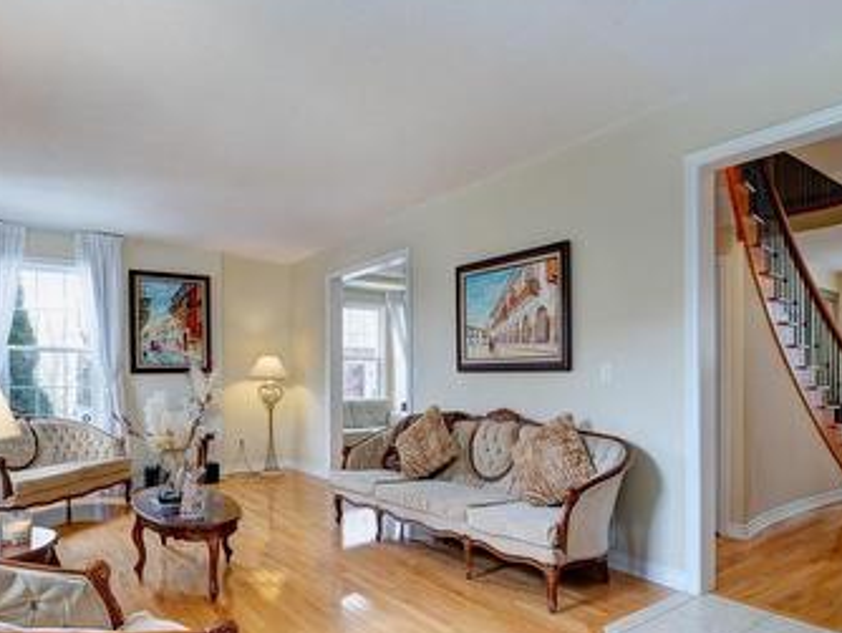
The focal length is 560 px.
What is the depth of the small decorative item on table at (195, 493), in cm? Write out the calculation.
Edge pixels: (196, 468), (193, 518)
True size ≈ 29.1 cm
Size in pixels = √((196 − 193)² + (518 − 468)²) = 50 px
Distance = focal length × true size ÷ size in pixels = 560 × 29.1 ÷ 50 = 325.9 cm
